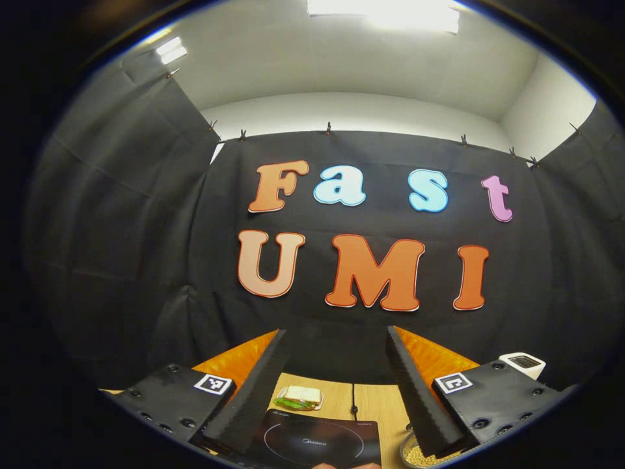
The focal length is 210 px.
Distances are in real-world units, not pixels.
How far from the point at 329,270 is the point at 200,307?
1.914 feet

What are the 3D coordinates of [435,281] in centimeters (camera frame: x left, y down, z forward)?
(-41.6, 18.3, 59.7)

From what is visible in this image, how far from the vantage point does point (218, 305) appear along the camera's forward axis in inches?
30.83

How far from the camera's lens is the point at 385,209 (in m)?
0.734

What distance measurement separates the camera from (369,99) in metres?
1.705

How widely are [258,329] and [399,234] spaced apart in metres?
0.689

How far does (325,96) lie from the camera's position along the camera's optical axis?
72.19 inches

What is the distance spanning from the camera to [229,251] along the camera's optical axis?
83.4 cm

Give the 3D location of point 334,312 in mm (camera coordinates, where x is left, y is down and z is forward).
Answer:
(-74, 311, 673)

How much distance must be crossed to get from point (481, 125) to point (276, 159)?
7.590 ft

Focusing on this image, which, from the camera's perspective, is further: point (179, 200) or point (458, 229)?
point (179, 200)

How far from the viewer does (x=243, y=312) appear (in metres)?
0.755

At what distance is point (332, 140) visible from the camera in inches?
37.35

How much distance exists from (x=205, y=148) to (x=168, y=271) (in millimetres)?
771

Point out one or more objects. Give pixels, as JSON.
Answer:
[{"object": "cooktop", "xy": [319, 443]}]

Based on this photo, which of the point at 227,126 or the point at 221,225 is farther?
the point at 227,126

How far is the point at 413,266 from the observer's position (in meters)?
0.635

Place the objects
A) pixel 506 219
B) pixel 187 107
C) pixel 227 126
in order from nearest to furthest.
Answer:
pixel 506 219 → pixel 187 107 → pixel 227 126
